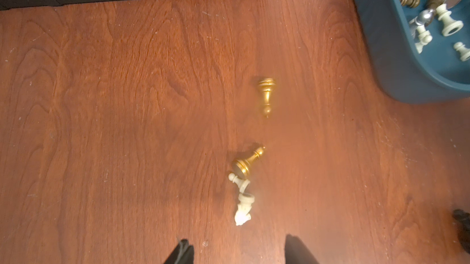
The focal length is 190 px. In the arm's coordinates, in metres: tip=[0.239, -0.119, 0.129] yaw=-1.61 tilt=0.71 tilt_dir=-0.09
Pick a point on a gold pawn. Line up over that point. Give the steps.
Gold pawn: pixel (240, 164)
Spot straight below the gripper: (238, 209)
Offset right in the picture ≈ 0.003 m
Offset up in the picture ≈ 0.044 m
Picture right, in the arm's axes = (cos(yaw), sin(yaw)) = (cos(-1.61), sin(-1.61)) = (-0.039, -0.999)
Picture up, in the arm's axes = (-sin(yaw), cos(yaw)) = (0.999, -0.039)
Move = offset right × picture right + offset up × picture up = 0.003 × (-0.039, -0.999) + 0.044 × (0.999, -0.039) = (0.044, -0.005) m
Goal = tip + move = (0.239, -0.119) + (0.044, -0.005) = (0.283, -0.124) m
Distance to move = √(0.044² + (-0.005)²) = 0.044 m
Lined up before moving (within 0.02 m)? 0.044 ≥ 0.02, so no
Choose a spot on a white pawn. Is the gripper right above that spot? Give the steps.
White pawn: pixel (453, 27)
Spot straight below the gripper: (238, 209)
Offset right in the picture ≈ 0.292 m
Offset up in the picture ≈ 0.217 m
Picture right, in the arm's axes = (cos(yaw), sin(yaw)) = (cos(-1.61), sin(-1.61)) = (-0.039, -0.999)
Picture up, in the arm's axes = (-sin(yaw), cos(yaw)) = (0.999, -0.039)
Move = offset right × picture right + offset up × picture up = 0.292 × (-0.039, -0.999) + 0.217 × (0.999, -0.039) = (0.205, -0.300) m
Goal = tip + move = (0.239, -0.119) + (0.205, -0.300) = (0.444, -0.419) m
Distance to move = √(0.205² + (-0.300)²) = 0.363 m
Lined up (within 0.02 m)? 0.363 ≥ 0.02, so no
